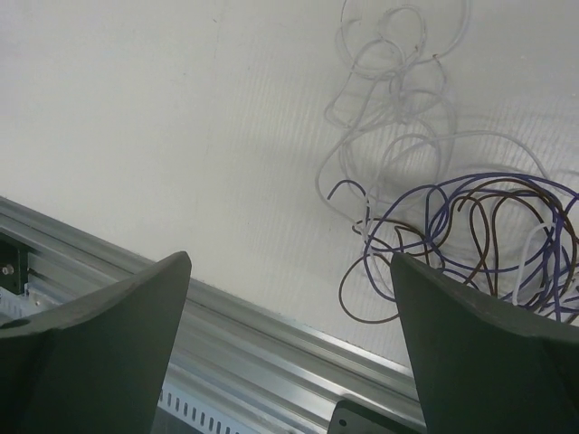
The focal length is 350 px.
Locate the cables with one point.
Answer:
[471, 235]

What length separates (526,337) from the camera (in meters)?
0.063

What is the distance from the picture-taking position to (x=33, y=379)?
6.0 cm

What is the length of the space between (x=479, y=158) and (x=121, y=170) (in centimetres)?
31.5

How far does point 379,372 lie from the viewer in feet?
0.917

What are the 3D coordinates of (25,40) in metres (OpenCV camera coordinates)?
(-0.278, -0.188, 0.367)

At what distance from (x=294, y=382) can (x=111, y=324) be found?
0.856 feet

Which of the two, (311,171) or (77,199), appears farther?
(77,199)

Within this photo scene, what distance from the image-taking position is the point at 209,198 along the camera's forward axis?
31.2 cm

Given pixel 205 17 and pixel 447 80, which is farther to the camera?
pixel 205 17

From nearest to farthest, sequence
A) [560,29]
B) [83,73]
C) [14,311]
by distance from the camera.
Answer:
1. [560,29]
2. [83,73]
3. [14,311]

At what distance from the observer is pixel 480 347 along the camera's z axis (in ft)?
0.256

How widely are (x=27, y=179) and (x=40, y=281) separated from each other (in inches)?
5.05

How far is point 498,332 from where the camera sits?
71 millimetres

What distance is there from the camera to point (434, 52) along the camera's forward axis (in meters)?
0.224

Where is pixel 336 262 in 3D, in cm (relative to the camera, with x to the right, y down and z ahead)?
(3.7, 3.5, 27.6)

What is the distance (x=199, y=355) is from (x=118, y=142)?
0.226m

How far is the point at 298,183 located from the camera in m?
0.276
